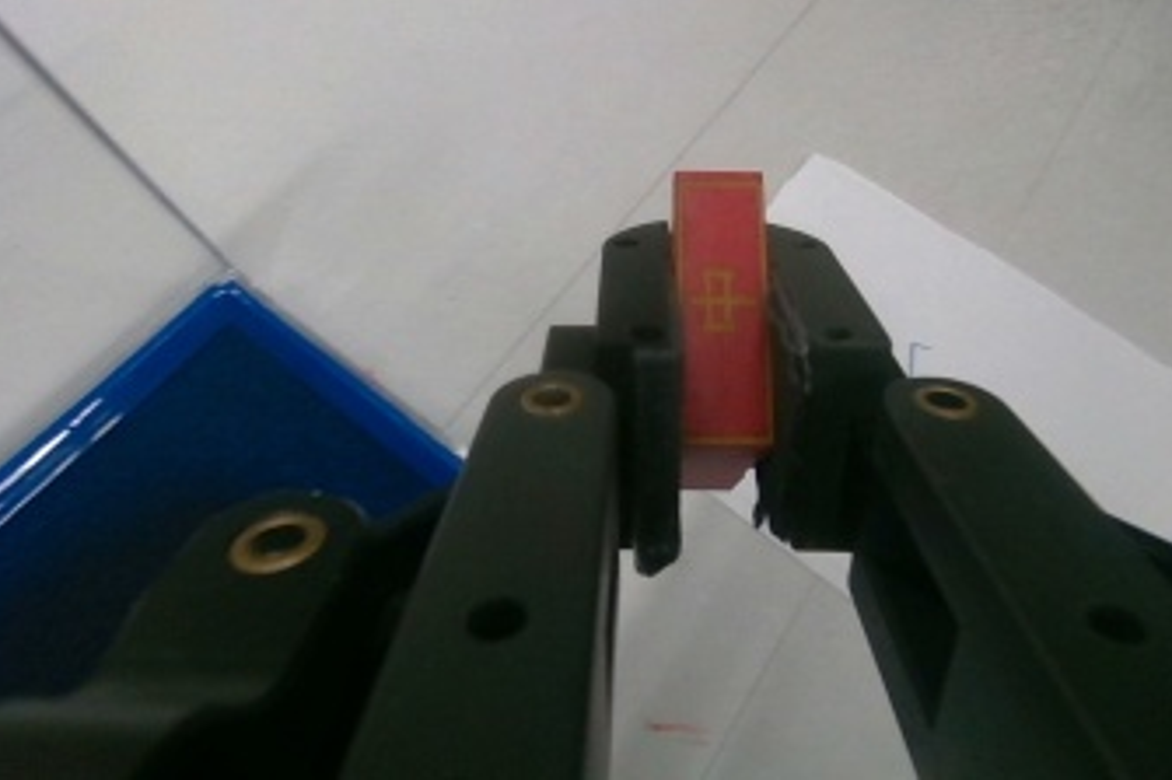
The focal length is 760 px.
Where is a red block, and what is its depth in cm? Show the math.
Pixel: (722, 316)
Endpoints: (716, 171), (730, 485)
Span in pixels = √((730 - 716)² + (485 - 171)²) = 314 px
Real span ≈ 4.4 cm
Distance from the camera = focal length × real span / span in pixels = 760 × 4.4 / 314 = 10.6 cm
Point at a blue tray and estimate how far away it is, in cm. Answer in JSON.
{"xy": [124, 449], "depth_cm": 15.9}
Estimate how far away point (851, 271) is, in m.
0.211
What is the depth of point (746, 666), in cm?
16.6
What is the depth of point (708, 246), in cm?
10.3
